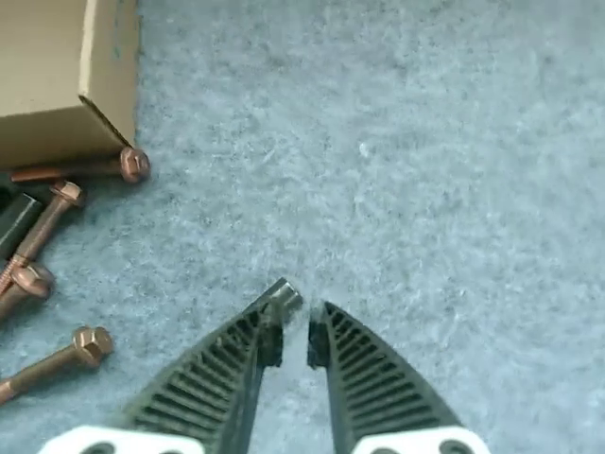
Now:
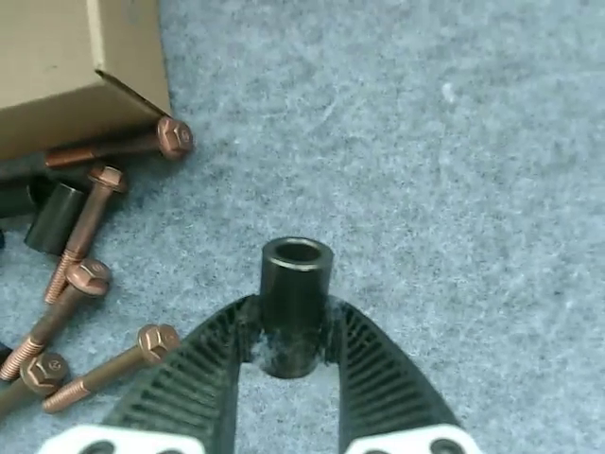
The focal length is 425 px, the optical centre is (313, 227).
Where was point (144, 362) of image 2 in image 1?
[77, 361]
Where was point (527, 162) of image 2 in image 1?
[423, 205]
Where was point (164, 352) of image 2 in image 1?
[96, 349]
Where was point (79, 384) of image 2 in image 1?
[6, 385]
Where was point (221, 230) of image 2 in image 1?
[165, 246]
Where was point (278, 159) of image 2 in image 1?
[222, 189]
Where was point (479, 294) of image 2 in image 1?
[385, 309]
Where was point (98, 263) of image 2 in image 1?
[44, 268]
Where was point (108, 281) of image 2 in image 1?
[50, 287]
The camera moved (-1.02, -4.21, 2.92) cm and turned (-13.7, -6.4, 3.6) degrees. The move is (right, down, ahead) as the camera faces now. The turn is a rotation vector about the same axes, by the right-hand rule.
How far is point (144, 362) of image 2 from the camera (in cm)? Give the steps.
Same point in image 1: (77, 361)
Lens distortion: small
With the camera's turn undone = (77, 361) rotated by (13.7, 6.4, -3.6) degrees = (150, 263)
Disparity in y = 263 − 362 = -99 px
Pixels from centre = 263 − 227 = 36 px
Depth = (focal length × move down − pixels from centre × move ahead) ÷ disparity = (425 × (-4.21) − 36 × 2.92) ÷ (-99) = (-1789.25 − 105.12) ÷ (-99) = -1894.37 ÷ (-99) = 19.1 cm
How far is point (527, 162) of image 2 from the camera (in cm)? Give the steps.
Same point in image 1: (423, 205)
Lens distortion: small
With the camera's turn undone = (423, 205) rotated by (13.7, 6.4, -3.6) degrees = (477, 88)
Disparity in y = 88 − 162 = -74 px
Pixels from centre = 88 − 227 = -139 px
Depth = (focal length × move down − pixels from centre × move ahead) ÷ disparity = (425 × (-4.21) − (-139) × 2.92) ÷ (-74) = (-1789.25 − (-405.88)) ÷ (-74) = -1383.37 ÷ (-74) = 18.7 cm
